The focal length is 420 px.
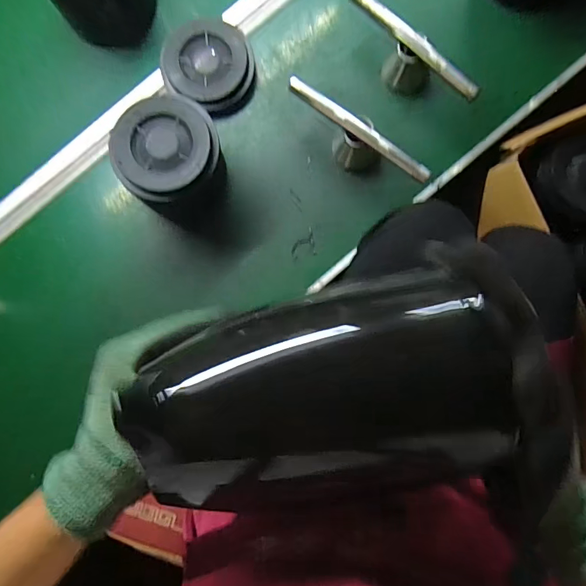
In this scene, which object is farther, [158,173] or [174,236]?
[174,236]

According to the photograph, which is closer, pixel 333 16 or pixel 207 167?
pixel 207 167

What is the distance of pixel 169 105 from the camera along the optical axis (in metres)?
0.486

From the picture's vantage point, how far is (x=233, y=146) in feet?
1.886

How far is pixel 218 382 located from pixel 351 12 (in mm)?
563

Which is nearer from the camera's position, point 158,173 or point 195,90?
point 158,173

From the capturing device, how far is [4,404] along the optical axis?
2.200 ft

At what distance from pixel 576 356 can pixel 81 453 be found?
56.9 cm

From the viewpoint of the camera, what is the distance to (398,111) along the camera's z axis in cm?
57.9

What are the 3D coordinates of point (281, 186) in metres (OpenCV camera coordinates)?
(-0.015, -0.145, 0.574)

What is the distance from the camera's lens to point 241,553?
29.2 centimetres

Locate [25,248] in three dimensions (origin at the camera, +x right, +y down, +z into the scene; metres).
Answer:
(-0.380, -0.064, 0.602)

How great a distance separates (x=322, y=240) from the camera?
1.869 feet

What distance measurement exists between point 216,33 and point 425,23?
29.4 cm

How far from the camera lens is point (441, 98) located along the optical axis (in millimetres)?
568

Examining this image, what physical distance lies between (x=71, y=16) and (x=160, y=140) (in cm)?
25.8

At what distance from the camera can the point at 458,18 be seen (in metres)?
0.586

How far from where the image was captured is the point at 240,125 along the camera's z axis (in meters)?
0.581

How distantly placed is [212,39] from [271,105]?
112mm

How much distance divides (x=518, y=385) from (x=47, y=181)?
0.617m

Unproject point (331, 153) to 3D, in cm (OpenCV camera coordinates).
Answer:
(5.1, -18.7, 56.8)
